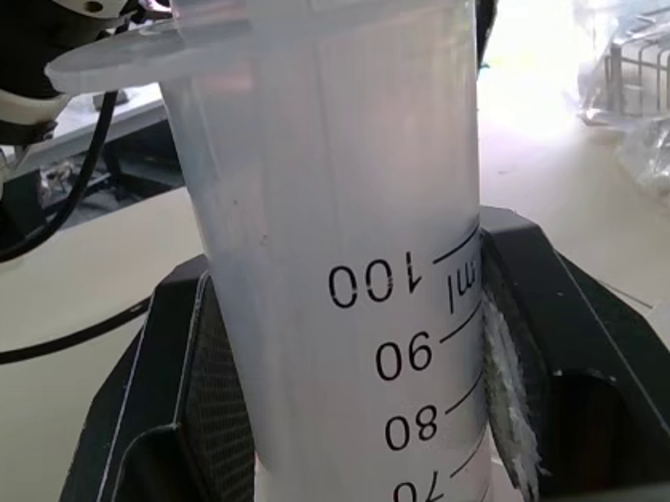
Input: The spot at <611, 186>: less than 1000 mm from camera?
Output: yes
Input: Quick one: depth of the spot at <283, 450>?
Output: 83 mm
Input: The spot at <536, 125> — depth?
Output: 580 mm
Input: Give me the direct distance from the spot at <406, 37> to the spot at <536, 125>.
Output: 551 mm
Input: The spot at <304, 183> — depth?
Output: 66 mm
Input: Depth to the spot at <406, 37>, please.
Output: 65 mm
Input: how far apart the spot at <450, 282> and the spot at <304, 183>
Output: 23 mm
